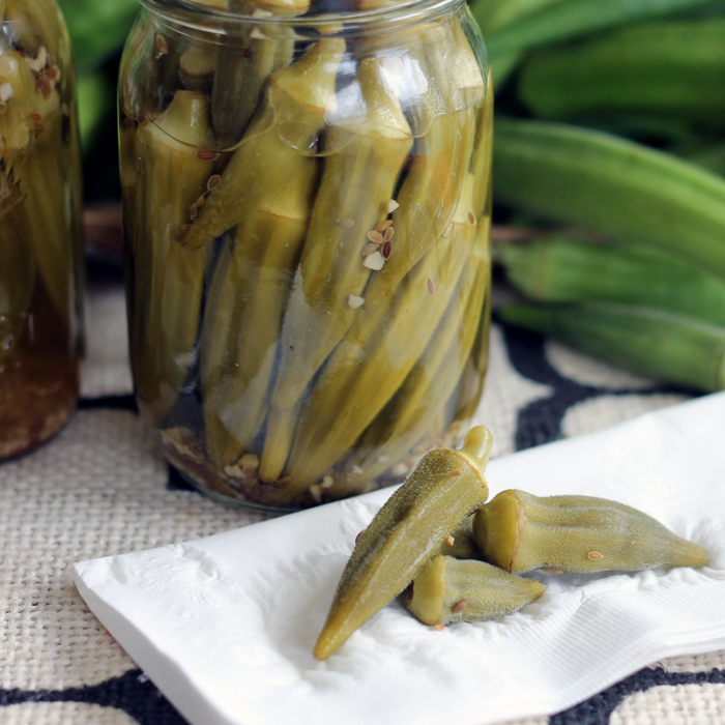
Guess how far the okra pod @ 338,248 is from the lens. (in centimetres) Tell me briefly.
Somewhere near 29.3 centimeters.
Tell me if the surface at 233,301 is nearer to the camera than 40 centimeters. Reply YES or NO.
YES
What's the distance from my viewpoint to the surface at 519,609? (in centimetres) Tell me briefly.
About 29.4 centimeters.
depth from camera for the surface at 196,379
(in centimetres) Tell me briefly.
The depth is 31.6 centimeters.
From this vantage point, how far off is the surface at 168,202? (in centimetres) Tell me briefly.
Estimated at 29.9 centimeters.
